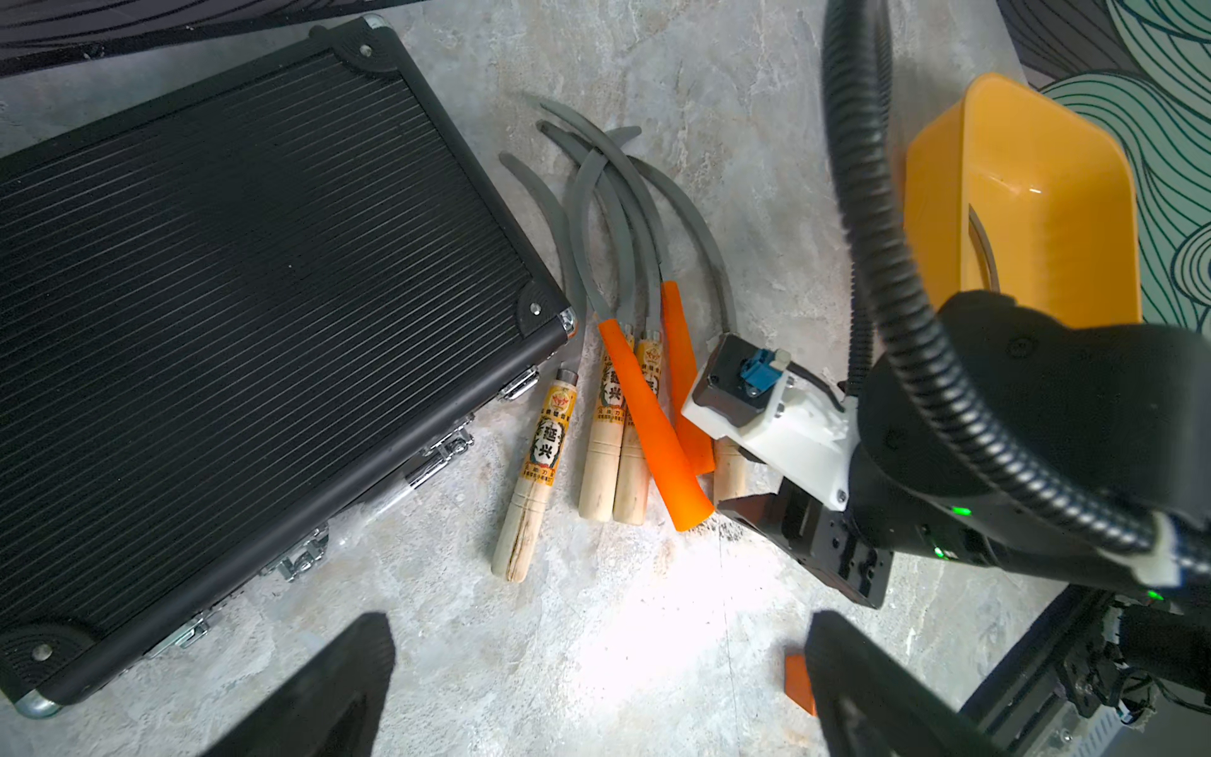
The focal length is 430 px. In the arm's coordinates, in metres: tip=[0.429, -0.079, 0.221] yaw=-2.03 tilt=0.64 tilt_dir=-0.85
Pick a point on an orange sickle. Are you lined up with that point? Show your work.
Orange sickle: pixel (687, 503)
Going straight down, the gripper lands at: (518, 503)
Error right in the image: about 0.107 m
Error up in the image: about 0.000 m
Image right, in the arm's axes = (cos(yaw), sin(yaw)) = (cos(-2.03), sin(-2.03)) = (-0.443, -0.896)
Image up, in the arm's axes = (-sin(yaw), cos(yaw)) = (0.896, -0.443)
Move = error right * image right + error up * image up = 0.107 * (-0.443, -0.896) + 0.000 * (0.896, -0.443) = (-0.047, -0.096) m
New position = tip + move = (0.429, -0.079) + (-0.047, -0.096) = (0.382, -0.175) m
Length of the move = sqrt((-0.047)^2 + (-0.096)^2) = 0.107 m
Lined up (within 0.02 m)? 0.107 >= 0.02, so no
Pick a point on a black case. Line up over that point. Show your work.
Black case: pixel (275, 279)
Going straight down, the gripper lands at: (518, 503)
Error right in the image: about -0.127 m
Error up in the image: about 0.116 m
Image right, in the arm's axes = (cos(yaw), sin(yaw)) = (cos(-2.03), sin(-2.03)) = (-0.443, -0.896)
Image up, in the arm's axes = (-sin(yaw), cos(yaw)) = (0.896, -0.443)
Move = error right * image right + error up * image up = -0.127 * (-0.443, -0.896) + 0.116 * (0.896, -0.443) = (0.160, 0.062) m
New position = tip + move = (0.429, -0.079) + (0.160, 0.062) = (0.589, -0.017) m
Length of the move = sqrt(0.160^2 + 0.062^2) = 0.172 m
Lined up already (within 0.02 m)? 0.172 >= 0.02, so no
